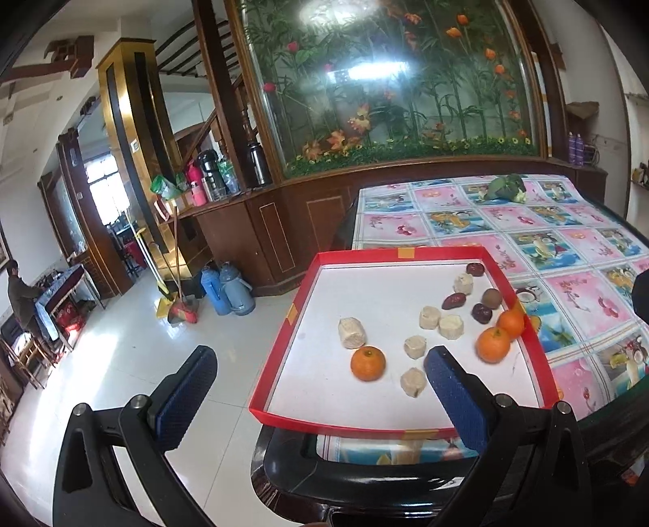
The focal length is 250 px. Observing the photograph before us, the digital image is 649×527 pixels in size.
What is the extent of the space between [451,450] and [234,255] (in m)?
1.67

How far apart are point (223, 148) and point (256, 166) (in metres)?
0.28

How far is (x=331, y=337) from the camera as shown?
0.869 feet

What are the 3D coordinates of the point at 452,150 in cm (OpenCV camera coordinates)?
(76.5, -72.9, 119.7)

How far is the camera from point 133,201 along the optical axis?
5.324 feet

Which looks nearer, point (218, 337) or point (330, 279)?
point (330, 279)

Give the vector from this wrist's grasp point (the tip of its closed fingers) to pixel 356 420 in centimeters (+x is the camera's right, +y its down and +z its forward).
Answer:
(2.9, 8.5, 4.9)

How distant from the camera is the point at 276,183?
1.48m

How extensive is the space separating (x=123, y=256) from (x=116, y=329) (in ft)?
4.64

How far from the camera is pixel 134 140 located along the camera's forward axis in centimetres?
130.8

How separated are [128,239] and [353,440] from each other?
160.30 inches

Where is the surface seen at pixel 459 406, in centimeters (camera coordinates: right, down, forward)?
(4.9, 4.7, 7.0)

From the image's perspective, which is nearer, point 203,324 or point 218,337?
point 218,337

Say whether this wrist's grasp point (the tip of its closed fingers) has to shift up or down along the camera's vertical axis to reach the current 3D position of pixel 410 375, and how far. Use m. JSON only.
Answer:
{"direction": "down", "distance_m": 0.050}

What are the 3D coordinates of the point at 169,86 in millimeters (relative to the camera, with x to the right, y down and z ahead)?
(-2554, -3148, 2693)

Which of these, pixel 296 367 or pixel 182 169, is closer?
pixel 296 367

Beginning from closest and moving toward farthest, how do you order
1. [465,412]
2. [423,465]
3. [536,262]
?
[465,412]
[423,465]
[536,262]

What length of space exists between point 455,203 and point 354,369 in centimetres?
53.2

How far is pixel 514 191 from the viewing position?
47.1cm

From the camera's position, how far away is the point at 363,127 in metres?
1.23

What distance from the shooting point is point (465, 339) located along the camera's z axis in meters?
0.22

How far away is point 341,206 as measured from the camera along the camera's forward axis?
146.9cm

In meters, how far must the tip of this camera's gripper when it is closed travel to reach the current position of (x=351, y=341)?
0.12

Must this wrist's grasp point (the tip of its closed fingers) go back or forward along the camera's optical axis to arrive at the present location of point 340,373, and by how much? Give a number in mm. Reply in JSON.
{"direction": "forward", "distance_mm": 92}

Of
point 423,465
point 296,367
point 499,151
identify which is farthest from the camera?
point 499,151

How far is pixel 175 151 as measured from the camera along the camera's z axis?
5.535 ft

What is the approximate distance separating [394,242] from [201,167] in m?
1.67
